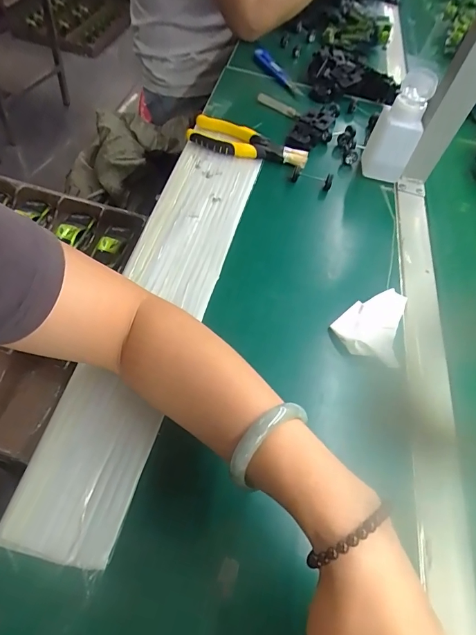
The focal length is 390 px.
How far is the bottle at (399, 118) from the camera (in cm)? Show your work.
Edges: (426, 68), (375, 180)
Actual span across the view ≈ 17.0 cm
Span in the image = sqrt((426 - 375)^2 + (180 - 68)^2) = 123 px
Depth = focal length * actual span / span in the image = 390 * 17.0 / 123 = 53.9 cm
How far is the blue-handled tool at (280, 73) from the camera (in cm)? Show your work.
Edges: (254, 50), (295, 95)
Actual span across the view ≈ 11.3 cm
Span in the image = sqrt((295 - 254)^2 + (95 - 50)^2) = 61 px
Depth = focal length * actual span / span in the image = 390 * 11.3 / 61 = 72.2 cm
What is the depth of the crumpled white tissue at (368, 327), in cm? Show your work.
Edges: (390, 288), (390, 367)
Actual span across the view ≈ 8.3 cm
Span in the image = 367 - 288 = 79 px
Depth = focal length * actual span / span in the image = 390 * 8.3 / 79 = 41.0 cm
